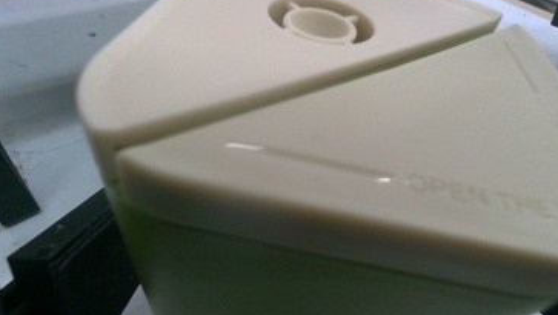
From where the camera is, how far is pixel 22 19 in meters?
0.274

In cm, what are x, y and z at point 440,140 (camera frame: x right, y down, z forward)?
(1.6, -0.2, 3.3)

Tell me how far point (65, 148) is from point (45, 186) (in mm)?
27

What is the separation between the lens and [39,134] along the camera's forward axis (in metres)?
0.193

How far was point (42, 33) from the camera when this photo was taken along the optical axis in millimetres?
264

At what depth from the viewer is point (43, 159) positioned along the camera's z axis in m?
0.182

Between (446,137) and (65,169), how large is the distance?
196 millimetres

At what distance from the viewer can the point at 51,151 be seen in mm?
186

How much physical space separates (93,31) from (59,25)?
28 millimetres

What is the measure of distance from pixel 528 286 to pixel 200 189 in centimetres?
2.9

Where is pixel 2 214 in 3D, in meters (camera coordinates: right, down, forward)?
(-0.120, 0.025, 0.146)

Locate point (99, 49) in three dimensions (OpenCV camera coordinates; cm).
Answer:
(-13.8, -8.3, 25.9)

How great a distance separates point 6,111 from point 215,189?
23.8 cm

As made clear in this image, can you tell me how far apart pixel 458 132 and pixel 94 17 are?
13.14 inches

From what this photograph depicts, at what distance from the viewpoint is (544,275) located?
0.026 meters

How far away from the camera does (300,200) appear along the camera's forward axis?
0.088ft

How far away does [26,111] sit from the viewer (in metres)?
0.205

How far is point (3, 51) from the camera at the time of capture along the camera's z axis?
242 millimetres
